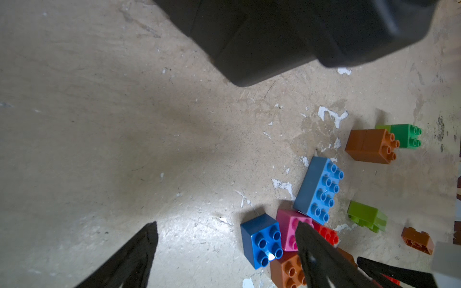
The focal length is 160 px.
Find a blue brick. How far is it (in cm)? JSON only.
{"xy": [261, 240], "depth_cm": 14.2}
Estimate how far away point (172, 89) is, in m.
0.129
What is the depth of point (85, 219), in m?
0.108
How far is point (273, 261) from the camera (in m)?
0.165
